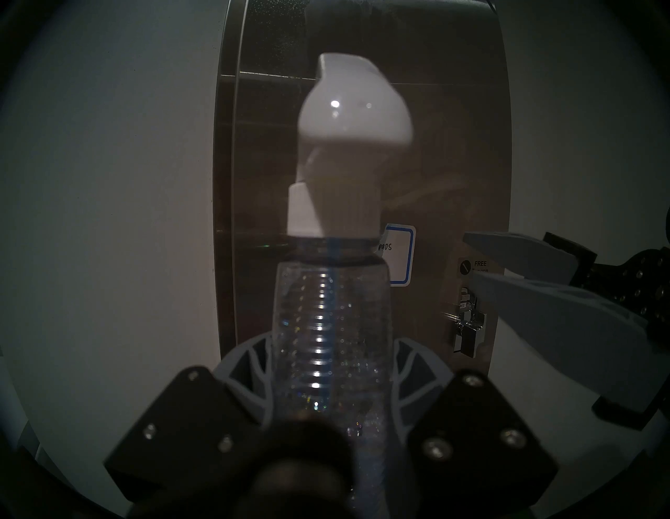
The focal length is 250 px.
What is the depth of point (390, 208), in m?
0.229
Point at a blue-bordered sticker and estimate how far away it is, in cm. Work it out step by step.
Pixel: (402, 253)
Edge pixels: (392, 286), (399, 224)
Size in the image = sqrt((399 - 392)**2 + (286 - 224)**2) = 62 px
Actual size ~ 5.9 cm
Depth = focal length * actual size / size in the image = 250 * 5.9 / 62 = 23.8 cm
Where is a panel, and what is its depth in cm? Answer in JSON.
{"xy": [453, 145], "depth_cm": 24.3}
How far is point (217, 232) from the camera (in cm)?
22.7
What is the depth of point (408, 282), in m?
0.247
